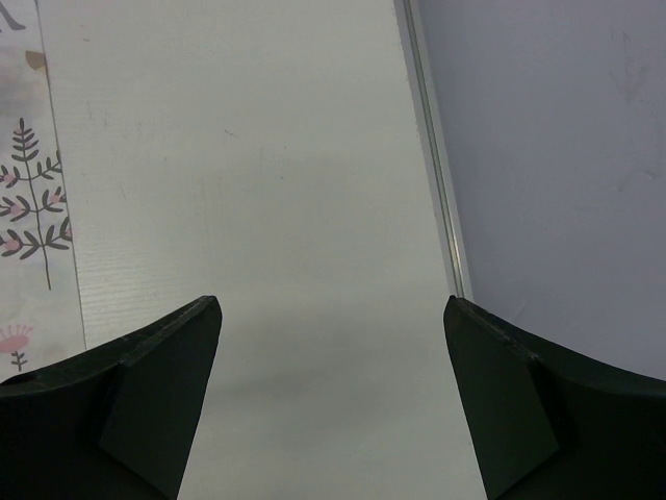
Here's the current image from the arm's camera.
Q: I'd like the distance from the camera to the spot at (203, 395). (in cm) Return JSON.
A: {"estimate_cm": 13.2}
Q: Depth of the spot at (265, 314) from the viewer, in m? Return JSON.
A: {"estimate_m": 0.316}
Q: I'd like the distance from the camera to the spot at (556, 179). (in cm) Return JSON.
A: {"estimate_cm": 34.1}
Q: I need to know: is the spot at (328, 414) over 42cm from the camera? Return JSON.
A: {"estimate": false}
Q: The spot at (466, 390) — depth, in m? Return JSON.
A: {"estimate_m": 0.123}
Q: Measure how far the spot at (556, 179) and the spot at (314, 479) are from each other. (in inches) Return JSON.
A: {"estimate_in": 12.2}
